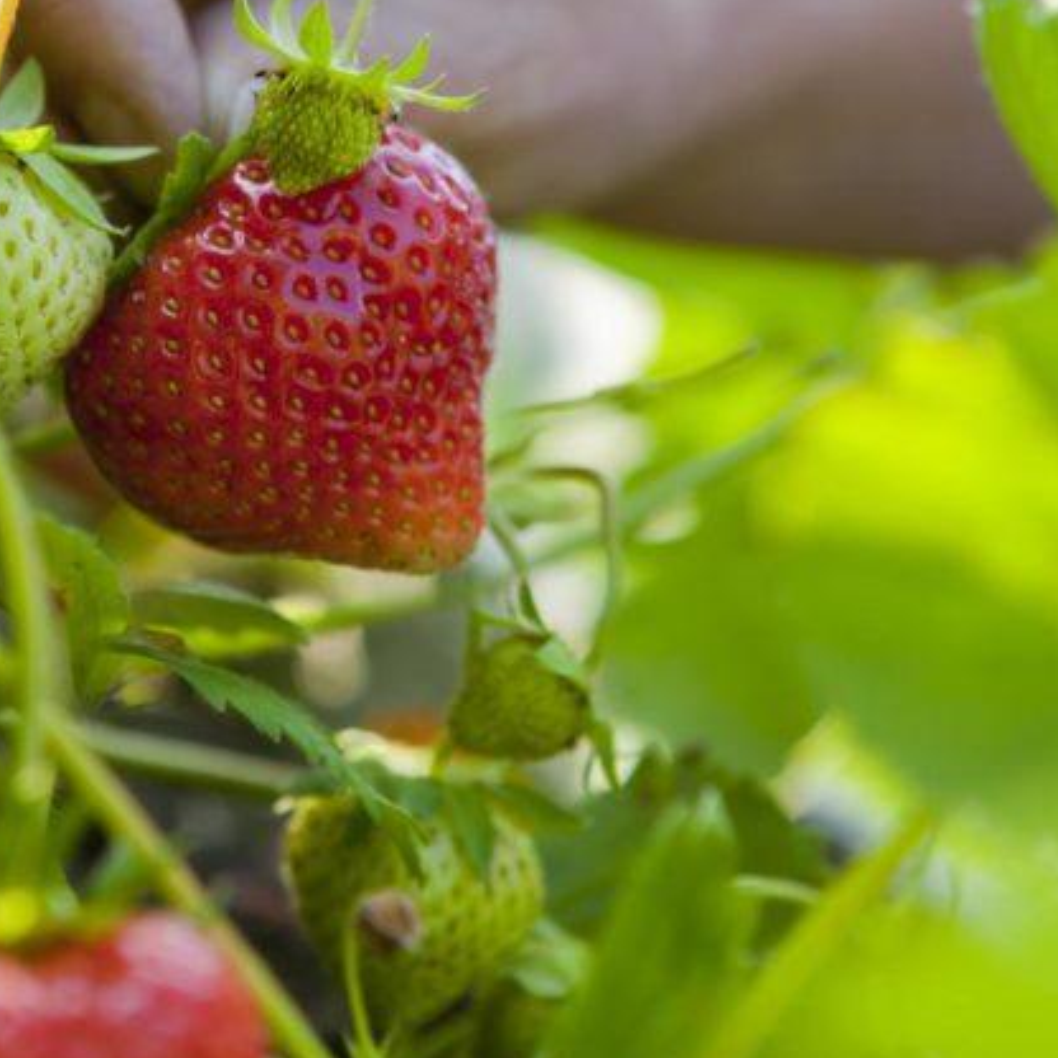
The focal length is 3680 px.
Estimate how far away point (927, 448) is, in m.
0.228
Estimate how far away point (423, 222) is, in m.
0.316
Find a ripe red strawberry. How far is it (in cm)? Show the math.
Position in the image: (306, 367)
Opposite edges: (138, 504), (484, 214)
Apparent size = √((484 − 138)² + (504 − 214)²) = 451 px
Real size ≈ 3.8 cm
Distance from the camera = focal length × real size ÷ apparent size = 3680 × 3.8 ÷ 451 = 31.0 cm
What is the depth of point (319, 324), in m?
0.311
